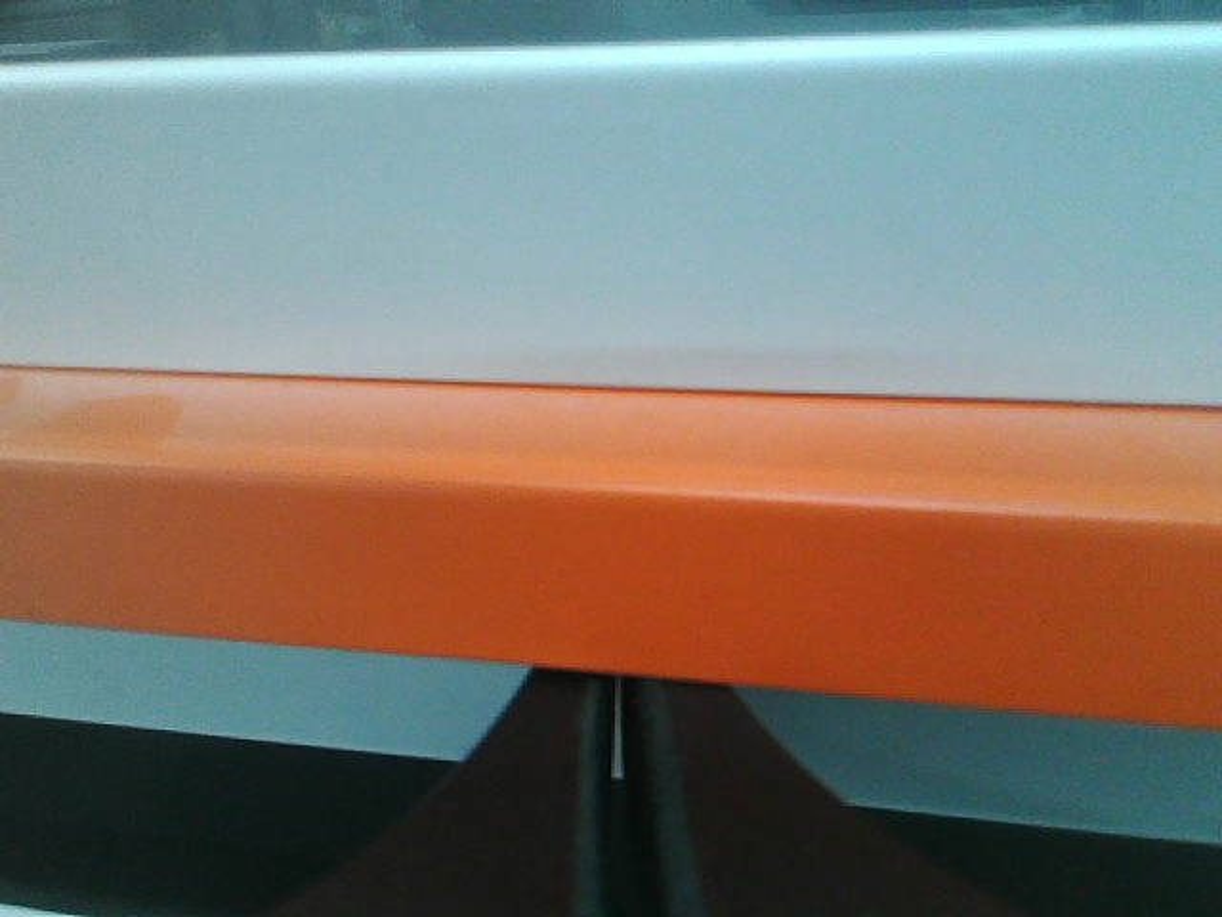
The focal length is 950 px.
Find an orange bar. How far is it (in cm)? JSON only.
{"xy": [957, 553], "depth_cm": 8.6}
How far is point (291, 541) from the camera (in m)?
0.10
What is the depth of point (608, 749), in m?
0.09
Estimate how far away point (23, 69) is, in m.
0.11
